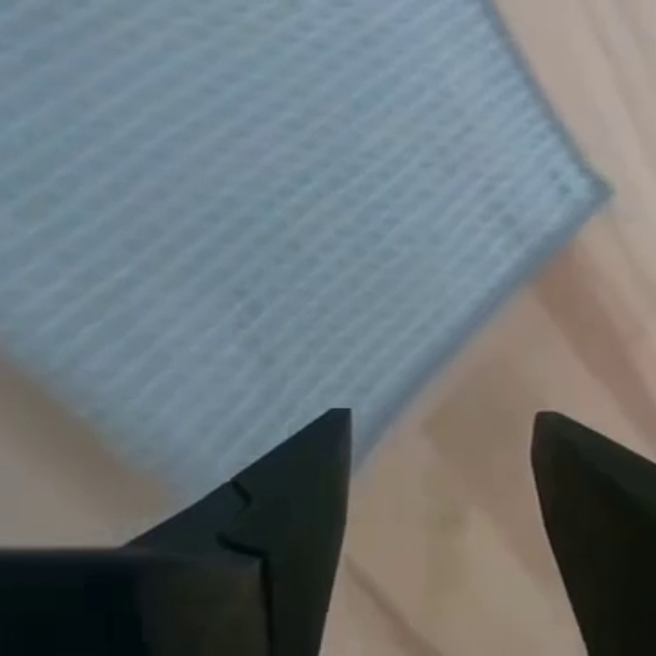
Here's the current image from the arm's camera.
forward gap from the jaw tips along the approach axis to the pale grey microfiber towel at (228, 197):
7.7 centimetres.
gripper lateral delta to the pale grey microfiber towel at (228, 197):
Left 5.9 centimetres.
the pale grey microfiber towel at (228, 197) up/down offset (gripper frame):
Up 3.2 centimetres.
